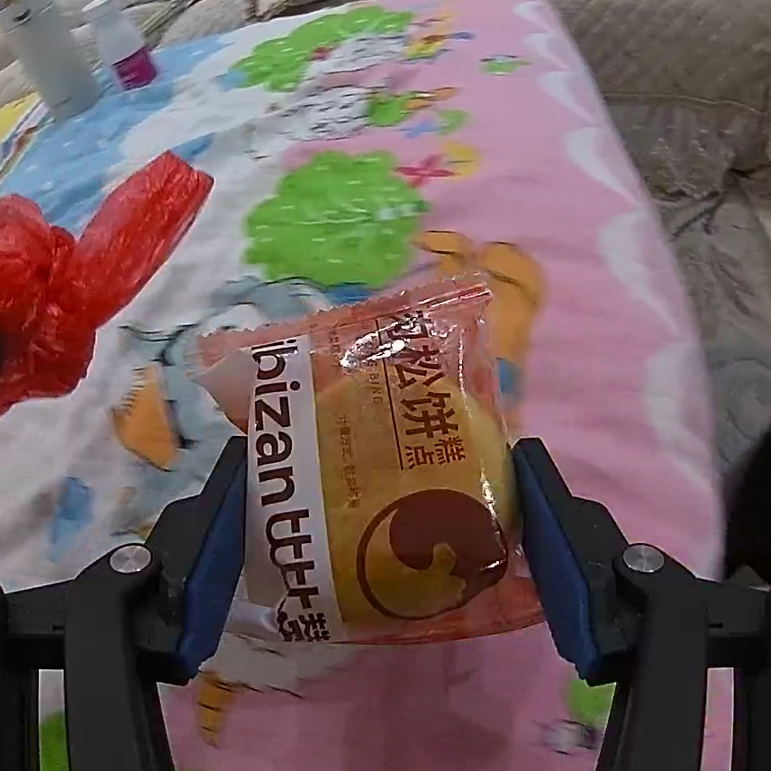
**Question:** Grasp planning: width of the orange snack packet (m)? Roughly is fine. Digits only.
**Answer:** 0.05

**Question:** Which object lies further away from the lens, the red plastic bag at 47,286 or the orange snack packet?
**Answer:** red plastic bag

